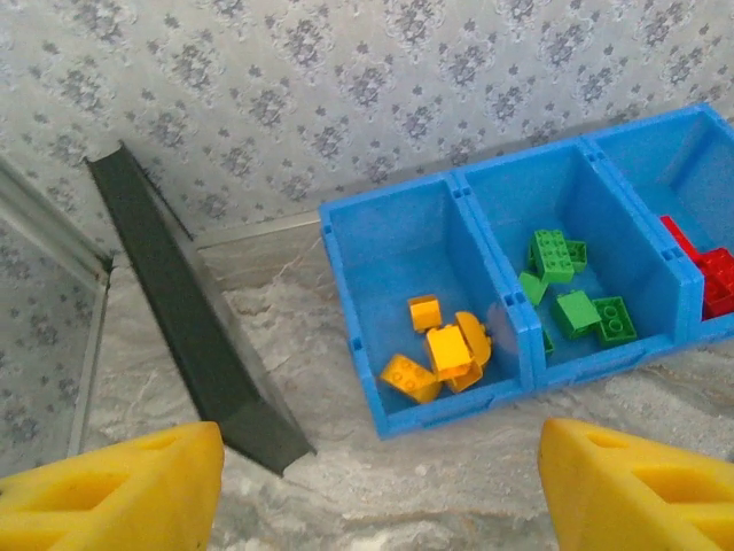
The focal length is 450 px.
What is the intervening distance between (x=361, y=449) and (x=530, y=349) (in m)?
0.20

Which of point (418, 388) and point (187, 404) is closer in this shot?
point (418, 388)

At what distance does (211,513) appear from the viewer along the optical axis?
0.09 metres

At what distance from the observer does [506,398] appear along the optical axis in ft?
1.39

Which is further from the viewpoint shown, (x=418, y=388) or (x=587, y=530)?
(x=418, y=388)

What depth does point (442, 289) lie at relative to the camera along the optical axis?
1.774 ft

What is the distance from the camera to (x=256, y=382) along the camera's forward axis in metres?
0.34

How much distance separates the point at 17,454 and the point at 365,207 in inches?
17.84

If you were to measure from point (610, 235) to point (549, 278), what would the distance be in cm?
7.8

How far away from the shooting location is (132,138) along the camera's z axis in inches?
20.03

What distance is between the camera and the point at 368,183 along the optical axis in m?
0.63

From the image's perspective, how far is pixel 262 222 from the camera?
0.65 m

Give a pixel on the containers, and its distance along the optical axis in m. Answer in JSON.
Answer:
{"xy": [389, 199], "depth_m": 0.493}

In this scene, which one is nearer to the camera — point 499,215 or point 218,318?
point 218,318

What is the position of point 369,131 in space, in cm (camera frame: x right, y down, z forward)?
(-0.3, -18.1, 56.2)

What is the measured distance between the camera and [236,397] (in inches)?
12.50

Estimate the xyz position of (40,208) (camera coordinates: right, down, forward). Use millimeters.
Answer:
(-409, -84, 549)

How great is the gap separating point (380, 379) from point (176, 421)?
0.23 meters
